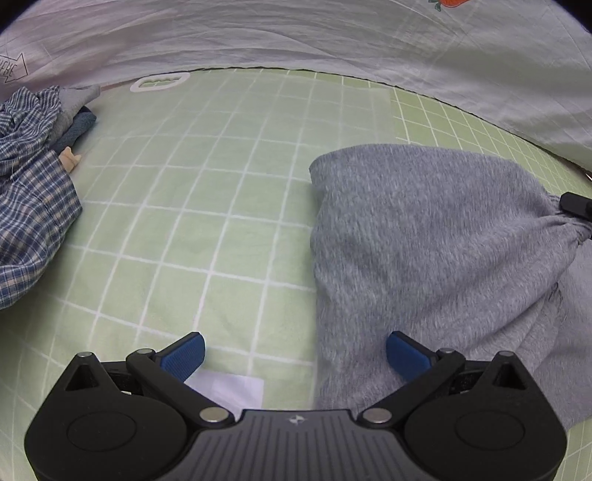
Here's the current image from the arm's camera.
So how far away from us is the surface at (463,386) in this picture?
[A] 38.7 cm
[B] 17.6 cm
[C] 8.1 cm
[C] 8.1 cm
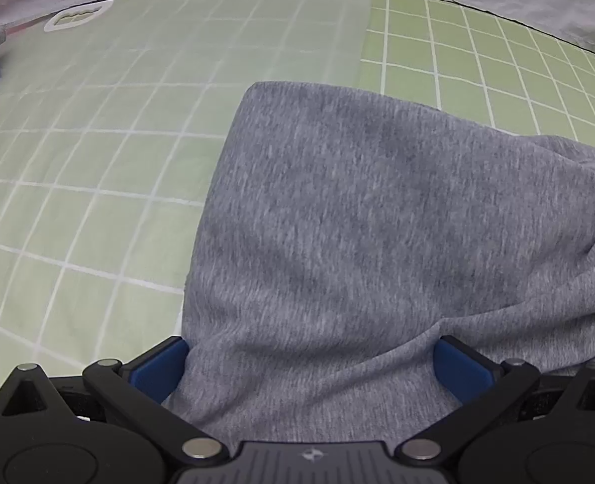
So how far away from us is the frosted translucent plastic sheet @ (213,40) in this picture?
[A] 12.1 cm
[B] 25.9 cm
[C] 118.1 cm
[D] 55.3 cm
[B] 25.9 cm
